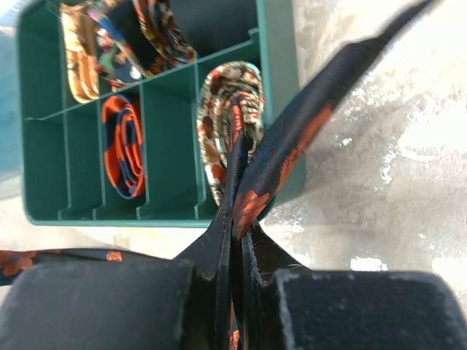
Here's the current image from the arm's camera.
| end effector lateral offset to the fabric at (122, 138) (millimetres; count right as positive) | -112 |
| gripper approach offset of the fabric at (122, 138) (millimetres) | 126 |
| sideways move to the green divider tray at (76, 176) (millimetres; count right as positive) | -171 |
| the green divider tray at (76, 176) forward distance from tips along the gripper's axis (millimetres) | 114 |
